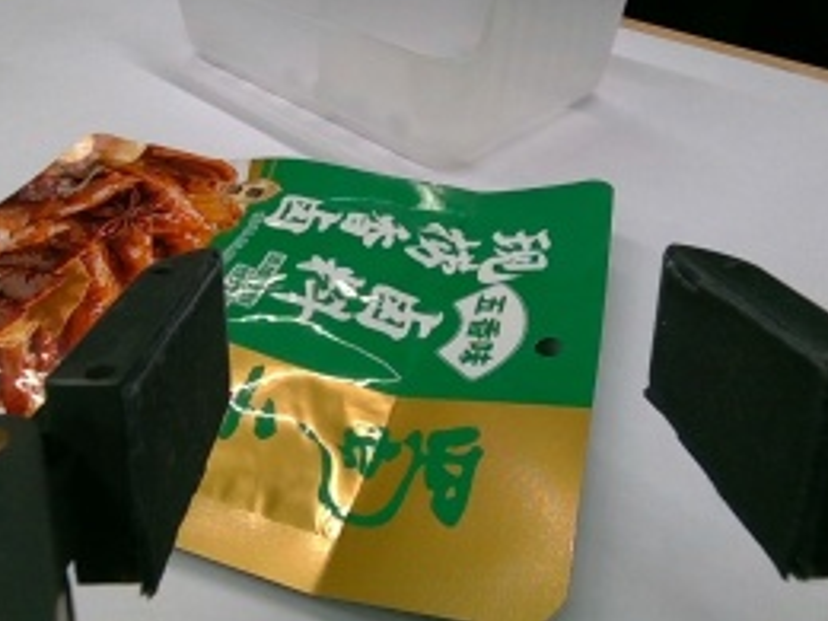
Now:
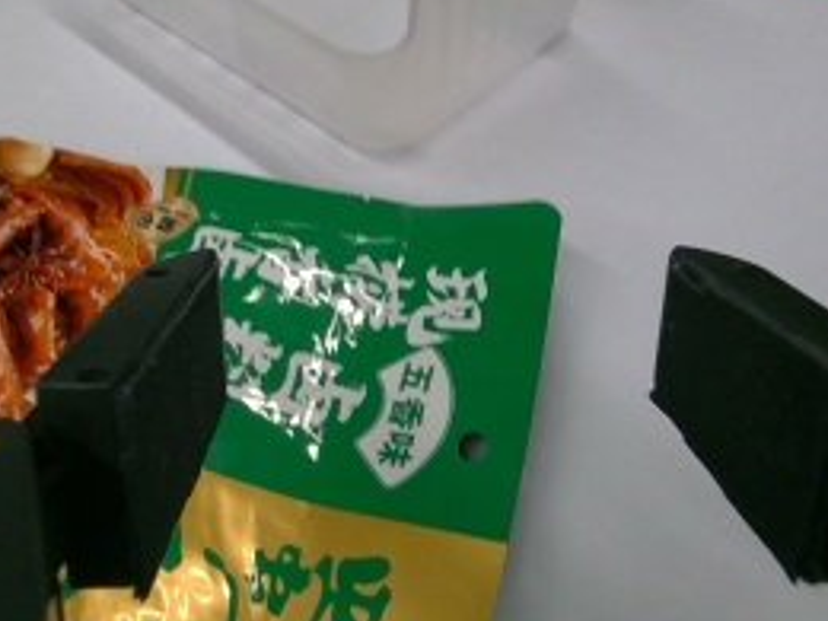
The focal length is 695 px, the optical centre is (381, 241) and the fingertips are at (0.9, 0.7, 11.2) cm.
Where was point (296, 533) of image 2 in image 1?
[383, 418]
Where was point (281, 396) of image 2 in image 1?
[365, 315]
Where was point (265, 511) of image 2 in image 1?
[353, 401]
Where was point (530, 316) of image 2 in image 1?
[592, 259]
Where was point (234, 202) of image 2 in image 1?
[314, 183]
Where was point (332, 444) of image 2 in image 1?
[414, 353]
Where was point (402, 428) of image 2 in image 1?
[481, 339]
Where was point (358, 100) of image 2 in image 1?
[429, 104]
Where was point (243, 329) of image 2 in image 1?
[329, 264]
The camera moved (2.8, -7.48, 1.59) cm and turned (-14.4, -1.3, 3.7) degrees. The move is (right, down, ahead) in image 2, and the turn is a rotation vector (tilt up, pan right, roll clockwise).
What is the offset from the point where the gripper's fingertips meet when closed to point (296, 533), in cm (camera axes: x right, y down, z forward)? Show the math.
Match in image 1: (383, 418)
Lens distortion: small
With the camera's turn undone = (383, 418) rotated by (14.4, 1.3, -3.7) degrees = (404, 239)
Parallax in y = 239 − 533 = -294 px
Pixels from centre = 239 − 241 = -2 px
Depth = (focal length × move down − pixels from centre × move ahead) ÷ parallax = (695 × (-7.48) − (-2) × 1.59) ÷ (-294) = (-5198.6 − (-3.18)) ÷ (-294) = -5195.42 ÷ (-294) = 17.7 cm
Right of the camera = (x − centre x) × depth ÷ focal length = (296 − 381) × 17.7 ÷ 695 = -2.2 cm
Down from the camera = (y − centre y) × depth ÷ focal length = (533 − 241) × 17.7 ÷ 695 = 7.4 cm
Offset = (right, down, depth) − fingertips = (-2.2, 7.4, 17.7) − (0.9, 0.7, 11.2) = (-3.1, 6.7, 6.5) cm
Between the fingers? no
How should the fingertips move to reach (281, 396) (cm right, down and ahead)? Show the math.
Match in image 1: (365, 315)
Lens distortion: small
With the camera's turn undone = (365, 315) rotated by (14.4, 1.3, -3.7) degrees = (380, 140)
Parallax in y = 140 − 396 = -256 px
Pixels from centre = 140 − 241 = -101 px
Depth = (focal length × move down − pixels from centre × move ahead) ÷ parallax = (695 × (-7.48) − (-101) × 1.59) ÷ (-256) = (-5198.6 − (-160.59)) ÷ (-256) = -5038.01 ÷ (-256) = 19.7 cm
Right of the camera = (x − centre x) × depth ÷ focal length = (281 − 381) × 19.7 ÷ 695 = -2.8 cm
Down from the camera = (y − centre y) × depth ÷ focal length = (396 − 241) × 19.7 ÷ 695 = 4.4 cm
Offset = (right, down, depth) − fingertips = (-2.8, 4.4, 19.7) − (0.9, 0.7, 11.2) = (-3.7, 3.7, 8.5) cm
Between the fingers? no
